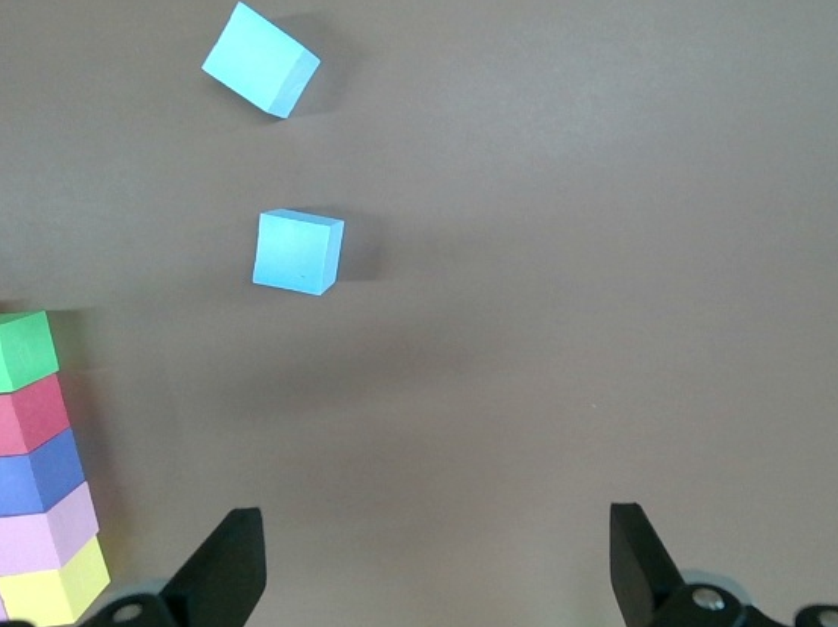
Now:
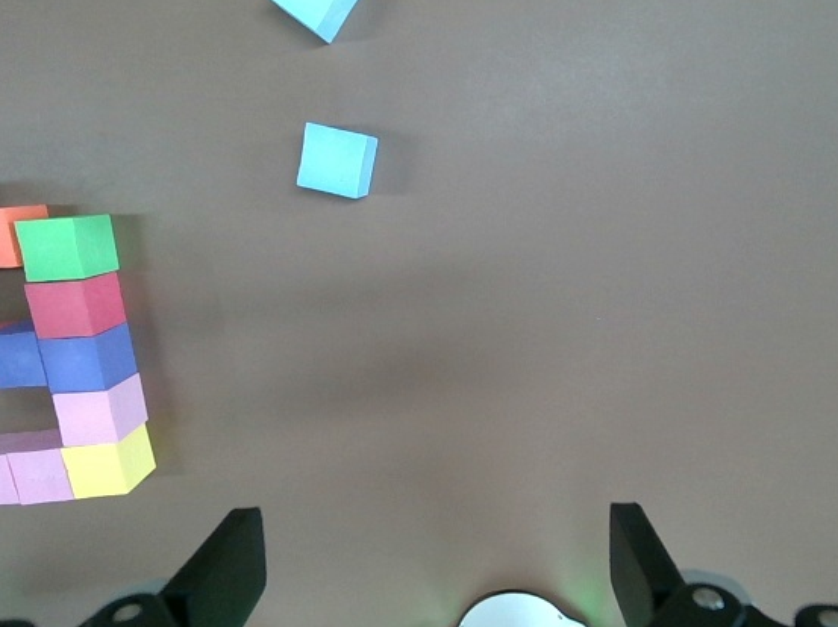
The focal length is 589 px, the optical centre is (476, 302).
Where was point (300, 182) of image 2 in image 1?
[257, 279]
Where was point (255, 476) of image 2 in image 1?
hidden
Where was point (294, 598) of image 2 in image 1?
out of view
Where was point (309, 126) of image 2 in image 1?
[264, 217]
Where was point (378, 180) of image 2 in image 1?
[346, 266]
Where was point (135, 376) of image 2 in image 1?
[82, 486]
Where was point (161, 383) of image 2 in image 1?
[112, 491]
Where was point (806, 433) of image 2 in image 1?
[821, 516]
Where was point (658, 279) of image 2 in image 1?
[658, 361]
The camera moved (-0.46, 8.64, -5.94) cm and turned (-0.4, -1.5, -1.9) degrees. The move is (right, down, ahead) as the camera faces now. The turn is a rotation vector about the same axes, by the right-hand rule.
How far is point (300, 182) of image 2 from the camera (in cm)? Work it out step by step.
Same point in image 1: (257, 279)
Lens distortion: small
Without the rotation = (257, 279) rotated by (0.4, 1.5, 1.9) degrees = (275, 268)
Shift in y = 268 - 182 = 86 px
Pixels from centre = 268 - 302 = -34 px
Depth = (focal length * move down - pixels from centre * move ahead) / shift = (589 * 8.64 - (-34) * (-5.94)) / 86 = (5088.96 - 201.96) / 86 = 4887 / 86 = 56.8 cm
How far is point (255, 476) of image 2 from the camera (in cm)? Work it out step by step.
Same point in image 1: hidden, so can't triangulate
Estimated depth: about 70.2 cm
